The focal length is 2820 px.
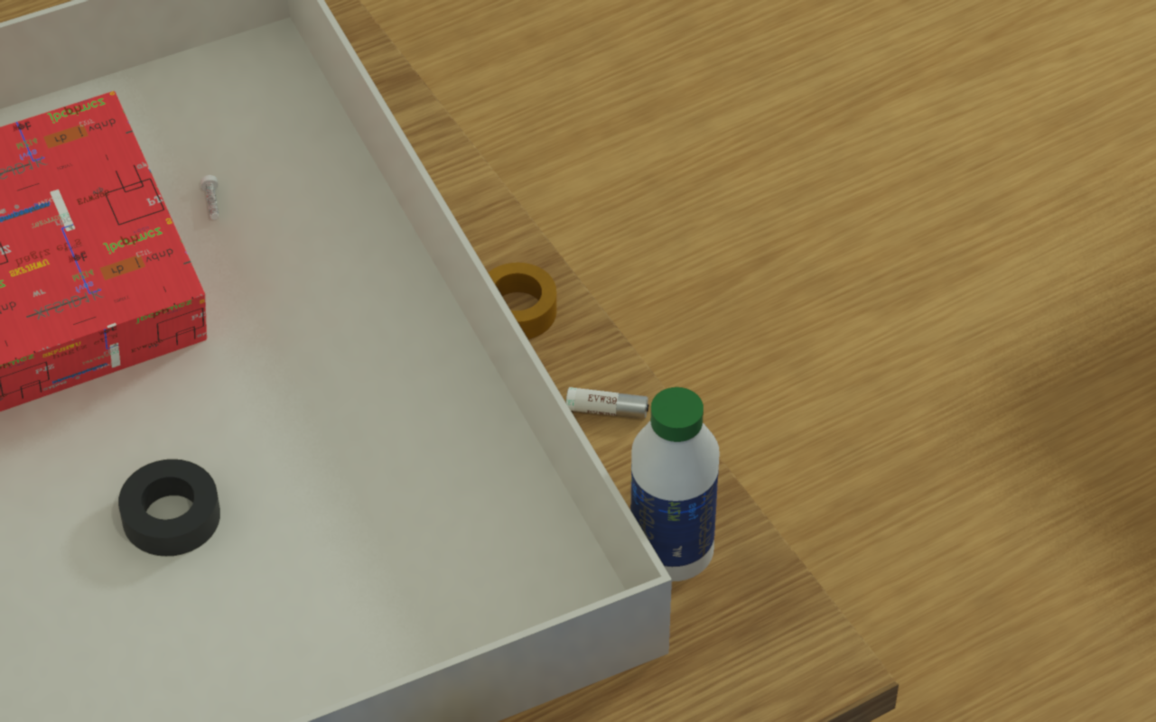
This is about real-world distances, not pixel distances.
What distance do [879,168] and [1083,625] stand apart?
1.938 feet

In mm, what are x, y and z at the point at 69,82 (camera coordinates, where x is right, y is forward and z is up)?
(-352, 1949, 192)

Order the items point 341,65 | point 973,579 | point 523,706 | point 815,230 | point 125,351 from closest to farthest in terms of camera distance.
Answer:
1. point 523,706
2. point 125,351
3. point 341,65
4. point 973,579
5. point 815,230

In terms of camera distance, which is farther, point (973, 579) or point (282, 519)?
point (973, 579)

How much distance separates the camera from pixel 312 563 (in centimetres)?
169.3

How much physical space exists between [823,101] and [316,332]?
1279mm

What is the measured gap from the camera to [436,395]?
1.78 metres

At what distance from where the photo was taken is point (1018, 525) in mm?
2631

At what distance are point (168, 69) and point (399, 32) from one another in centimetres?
110.7

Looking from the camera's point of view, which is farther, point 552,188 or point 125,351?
point 552,188

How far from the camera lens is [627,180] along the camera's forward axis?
2.92 metres

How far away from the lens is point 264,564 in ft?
5.55

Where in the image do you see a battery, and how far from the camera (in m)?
[607, 402], 1.759 m

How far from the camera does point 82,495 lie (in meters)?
1.73

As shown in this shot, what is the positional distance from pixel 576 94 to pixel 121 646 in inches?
56.63

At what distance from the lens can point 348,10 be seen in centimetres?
200.5

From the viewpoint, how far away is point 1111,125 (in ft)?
9.72

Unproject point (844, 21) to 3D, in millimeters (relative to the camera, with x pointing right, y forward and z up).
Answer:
(290, 3065, 369)
